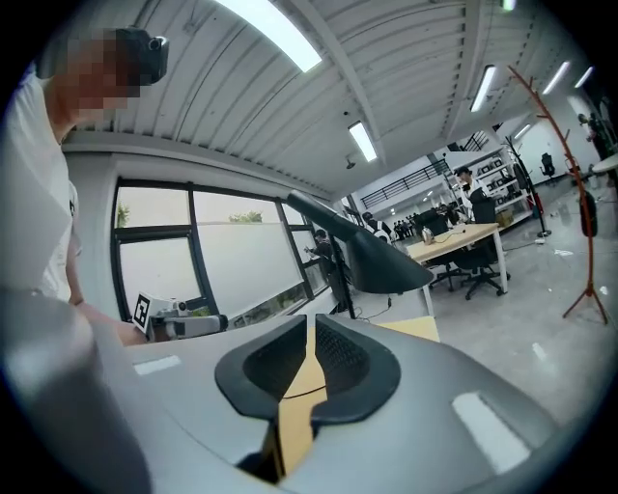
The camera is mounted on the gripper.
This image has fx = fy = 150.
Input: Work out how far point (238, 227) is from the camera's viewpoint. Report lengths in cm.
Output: 203.8
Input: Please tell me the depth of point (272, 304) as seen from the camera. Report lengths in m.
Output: 2.067
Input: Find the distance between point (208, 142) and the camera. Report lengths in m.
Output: 1.386
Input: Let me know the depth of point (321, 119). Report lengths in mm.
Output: 1670
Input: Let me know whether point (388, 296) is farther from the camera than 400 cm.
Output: No
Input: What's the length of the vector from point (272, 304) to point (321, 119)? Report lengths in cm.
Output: 278.8
